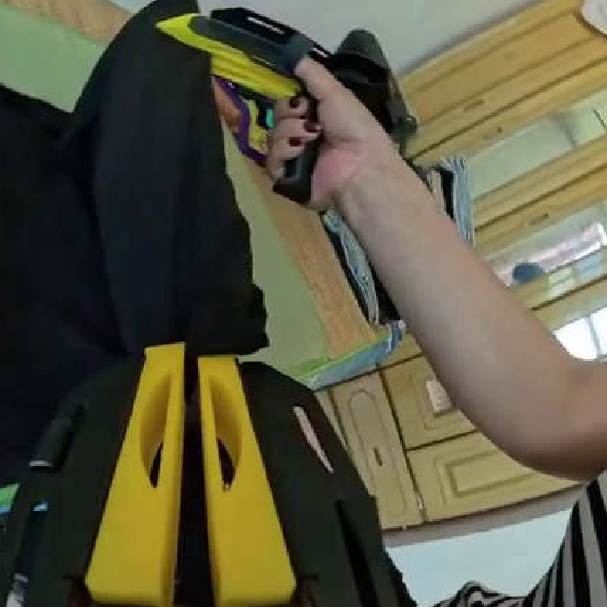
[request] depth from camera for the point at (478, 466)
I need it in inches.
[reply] The point at (478, 466) sits about 63.5 inches away.
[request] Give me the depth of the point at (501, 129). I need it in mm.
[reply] Somewhere near 1479 millimeters.
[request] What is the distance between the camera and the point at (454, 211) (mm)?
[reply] That's 1288 millimeters.
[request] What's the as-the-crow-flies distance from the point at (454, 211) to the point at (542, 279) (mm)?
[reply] My estimate is 521 millimeters.
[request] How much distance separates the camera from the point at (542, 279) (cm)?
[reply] That's 147.8 centimeters.
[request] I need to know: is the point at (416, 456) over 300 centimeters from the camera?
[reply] No
